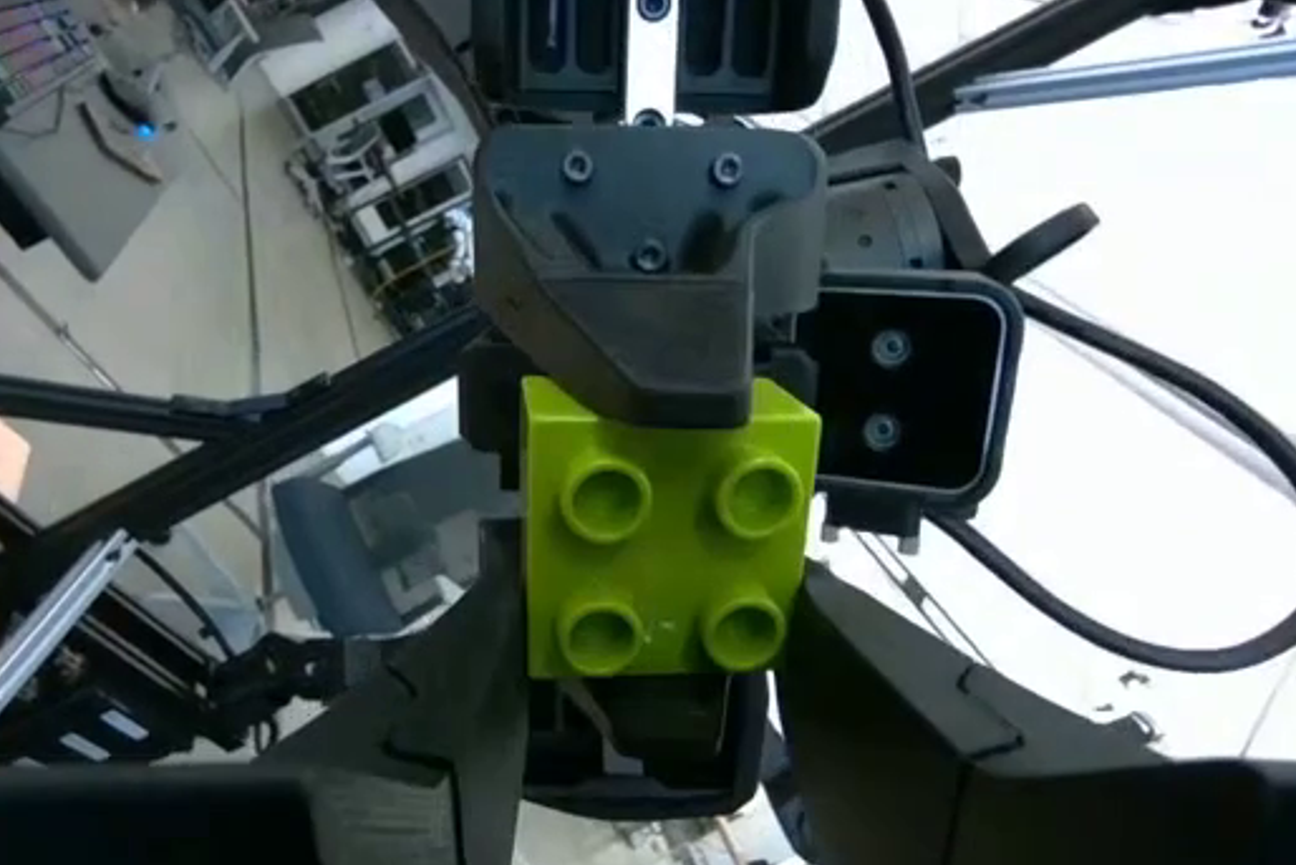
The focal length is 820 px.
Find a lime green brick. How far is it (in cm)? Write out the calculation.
Location: (664, 510)
Endpoints: (525, 528), (805, 528)
Size in the image = 805 − 525 = 280 px
Real size ≈ 3.0 cm
Depth = focal length × real size ÷ size in the image = 820 × 3.0 ÷ 280 = 8.8 cm
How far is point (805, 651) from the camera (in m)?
0.088
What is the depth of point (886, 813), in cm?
7.1
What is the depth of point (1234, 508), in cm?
227.4
